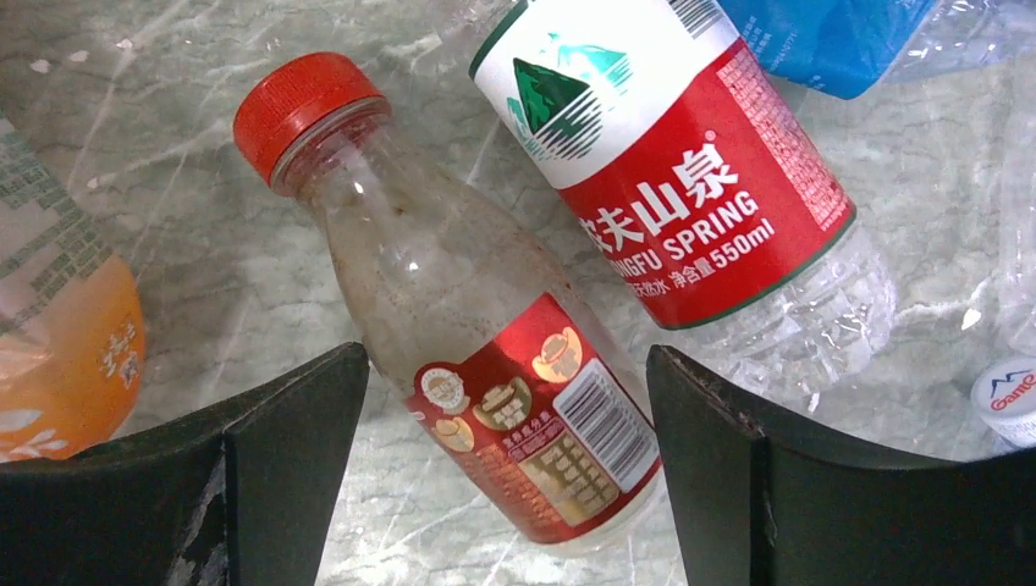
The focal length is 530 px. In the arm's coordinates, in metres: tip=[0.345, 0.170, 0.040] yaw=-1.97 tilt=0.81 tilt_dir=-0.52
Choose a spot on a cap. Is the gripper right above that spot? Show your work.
Cap: pixel (318, 82)
Where the gripper would land: (507, 357)
Error right in the image: about -0.048 m
Error up in the image: about 0.073 m
Image right, in the arm's axes = (cos(yaw), sin(yaw)) = (cos(-1.97), sin(-1.97)) = (-0.389, -0.921)
Image up, in the arm's axes = (-sin(yaw), cos(yaw)) = (0.921, -0.389)
Move = error right * image right + error up * image up = -0.048 * (-0.389, -0.921) + 0.073 * (0.921, -0.389) = (0.086, 0.016) m
New position = tip + move = (0.345, 0.170) + (0.086, 0.016) = (0.431, 0.186) m
Distance to move = sqrt(0.086^2 + 0.016^2) = 0.087 m
Lined up (within 0.02 m)? 0.087 >= 0.02, so no
